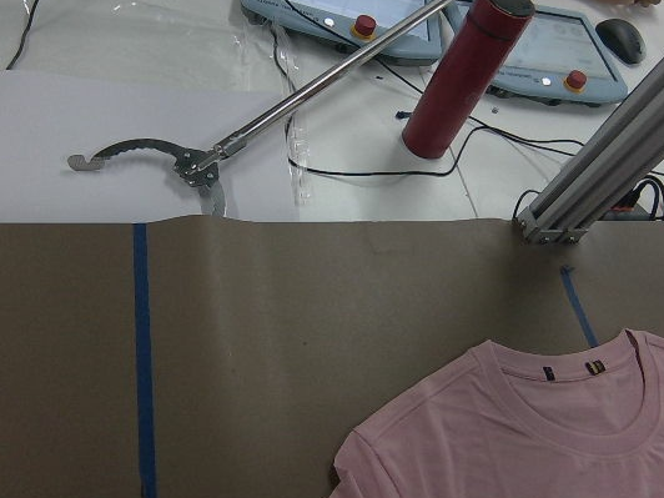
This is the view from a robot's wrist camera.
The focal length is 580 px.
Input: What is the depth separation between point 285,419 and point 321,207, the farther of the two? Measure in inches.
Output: approx. 9.8 inches
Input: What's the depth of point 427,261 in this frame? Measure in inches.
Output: approx. 21.1 inches
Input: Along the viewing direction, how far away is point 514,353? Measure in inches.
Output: approx. 20.0 inches
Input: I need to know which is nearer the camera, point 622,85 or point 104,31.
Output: point 104,31
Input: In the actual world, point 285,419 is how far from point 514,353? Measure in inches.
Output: approx. 8.5 inches
